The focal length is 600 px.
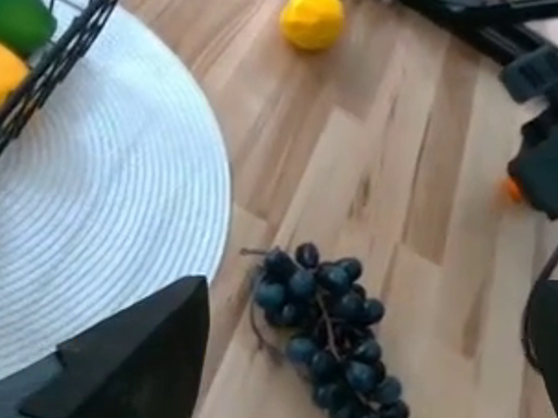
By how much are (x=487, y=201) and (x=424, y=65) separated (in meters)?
0.161

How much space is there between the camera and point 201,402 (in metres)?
0.353

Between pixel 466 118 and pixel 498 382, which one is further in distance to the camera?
pixel 466 118

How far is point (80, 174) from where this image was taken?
0.397 meters

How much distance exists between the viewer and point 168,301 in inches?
3.72

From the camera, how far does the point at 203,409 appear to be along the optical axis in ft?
1.153

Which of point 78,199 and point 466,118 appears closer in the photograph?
point 78,199

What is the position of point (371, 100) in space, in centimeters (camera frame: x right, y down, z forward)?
(8.5, -10.0, 54.3)

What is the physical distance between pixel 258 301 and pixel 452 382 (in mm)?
162

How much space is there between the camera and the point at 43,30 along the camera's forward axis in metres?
0.410

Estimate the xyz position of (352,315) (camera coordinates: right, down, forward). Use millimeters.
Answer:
(47, 67, 375)

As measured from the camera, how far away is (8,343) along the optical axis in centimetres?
33.1

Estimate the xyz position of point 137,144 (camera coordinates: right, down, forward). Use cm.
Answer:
(-9.7, -4.5, 42.3)

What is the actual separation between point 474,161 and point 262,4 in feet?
0.810

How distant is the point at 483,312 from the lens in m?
0.467

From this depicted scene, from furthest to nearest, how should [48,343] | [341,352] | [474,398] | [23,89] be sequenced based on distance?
[474,398] > [341,352] > [48,343] > [23,89]

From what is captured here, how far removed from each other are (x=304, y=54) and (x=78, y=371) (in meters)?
0.496

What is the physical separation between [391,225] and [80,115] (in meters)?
0.246

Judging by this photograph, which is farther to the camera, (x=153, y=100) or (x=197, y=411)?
(x=153, y=100)

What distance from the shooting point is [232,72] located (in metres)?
0.494

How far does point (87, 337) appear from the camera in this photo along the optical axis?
0.082 metres

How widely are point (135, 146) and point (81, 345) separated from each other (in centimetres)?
35.8

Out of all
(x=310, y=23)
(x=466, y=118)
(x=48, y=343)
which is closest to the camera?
(x=48, y=343)
